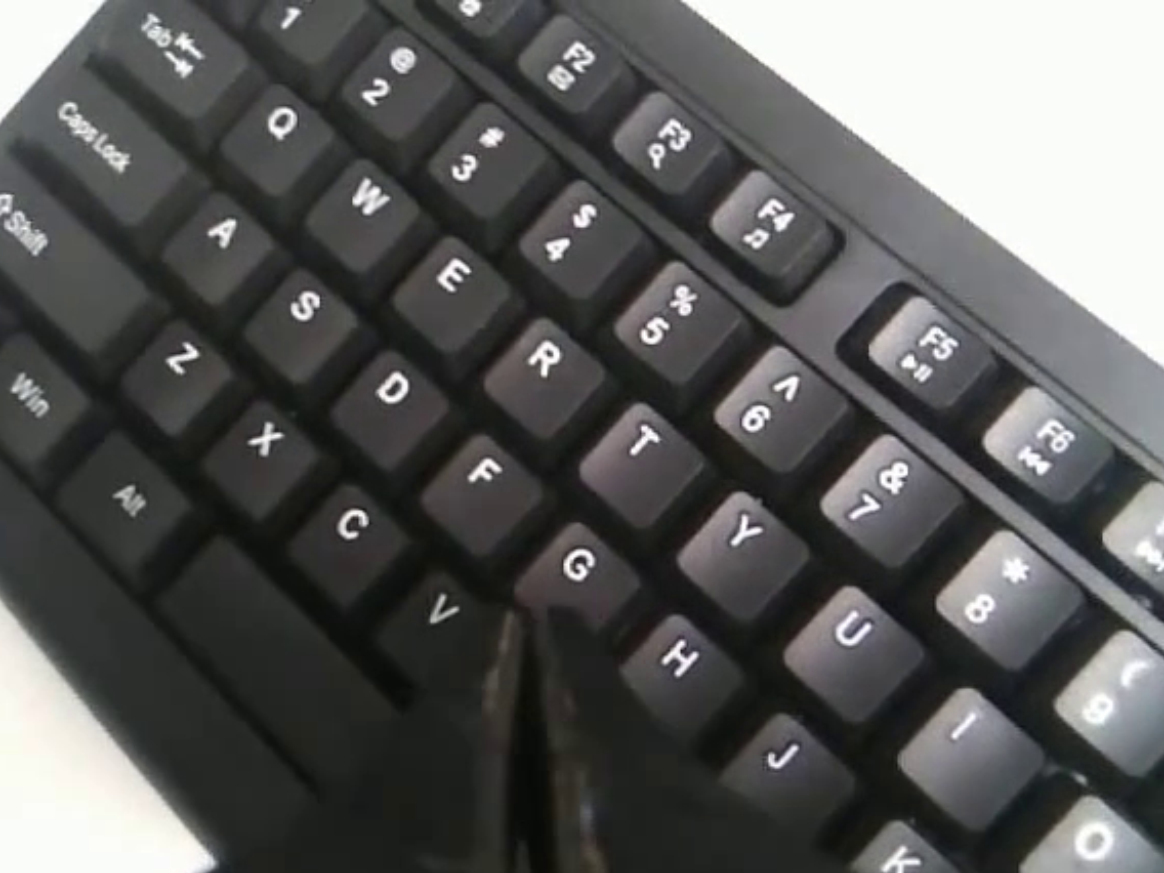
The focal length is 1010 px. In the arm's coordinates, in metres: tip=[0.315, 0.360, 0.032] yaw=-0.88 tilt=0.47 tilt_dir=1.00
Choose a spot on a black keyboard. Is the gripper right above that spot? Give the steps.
Black keyboard: at (324, 328)
Where the gripper would land: (546, 702)
Gap right in the picture ≈ -0.036 m
Gap up in the picture ≈ 0.054 m
Picture right, in the arm's axes = (cos(yaw), sin(yaw)) = (cos(-0.88), sin(-0.88)) = (0.637, -0.771)
Picture up, in the arm's axes = (-sin(yaw), cos(yaw)) = (0.771, 0.637)
Move = gap right * picture right + gap up * picture up = -0.036 * (0.637, -0.771) + 0.054 * (0.771, 0.637) = (0.019, 0.062) m
Goal = tip + move = (0.315, 0.360) + (0.019, 0.062) = (0.334, 0.422) m
Distance to move = sqrt(0.019^2 + 0.062^2) = 0.065 m
Lined up (within 0.02 m)? 0.065 >= 0.02, so no
